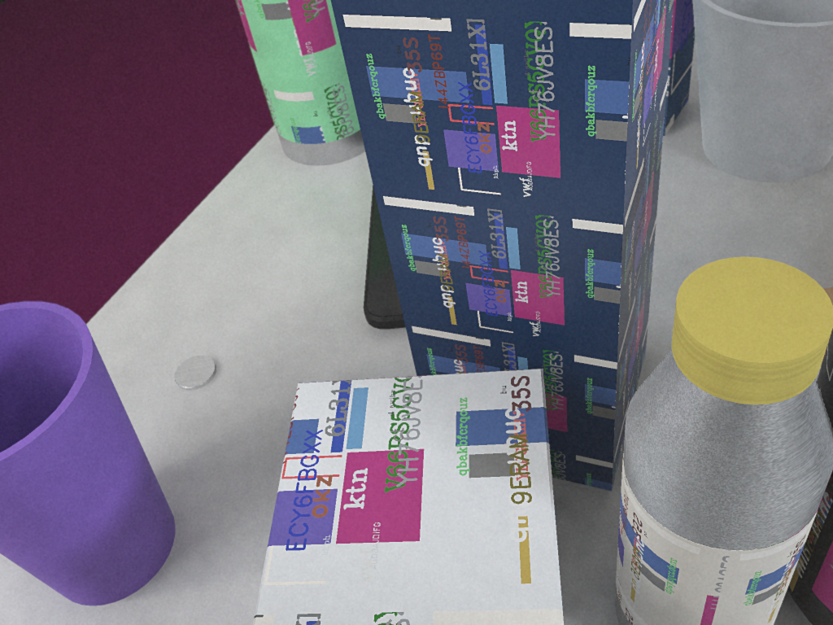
### How far apart, point to point, are the cup located at (72, 464) and the bottle located at (726, 450)?
It comes to 182mm.

### nearer the camera? the bottle located at (726, 450) or the cup located at (72, 464)
The bottle is closest.

### Camera distance of the coin located at (195, 373)?
Somewhere near 369mm.

### Does the surface at (318, 454) lie beyond 120mm of the camera?
Yep.

